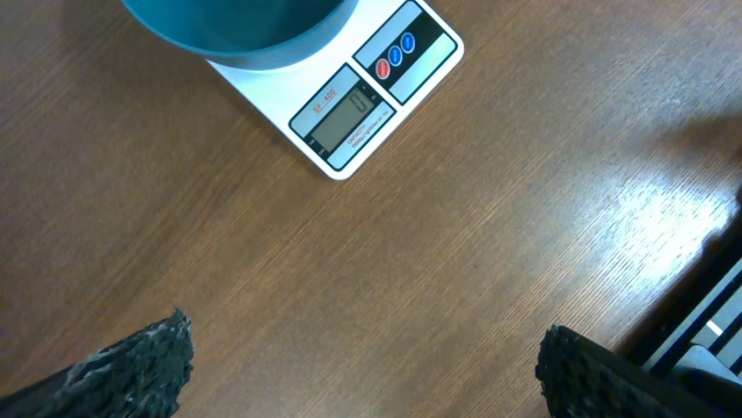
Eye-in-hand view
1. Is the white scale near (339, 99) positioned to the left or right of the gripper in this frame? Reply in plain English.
To reach the white scale near (339, 99), the hand has to go left.
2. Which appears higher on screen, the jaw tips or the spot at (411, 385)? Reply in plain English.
The jaw tips are higher in the photo.
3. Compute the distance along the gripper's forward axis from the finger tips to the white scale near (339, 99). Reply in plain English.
The gripper's remaining advance to be level with the white scale near (339, 99) is 9.2 in.
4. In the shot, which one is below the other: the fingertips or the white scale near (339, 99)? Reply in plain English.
The fingertips appear below the white scale near (339, 99) in the shot.
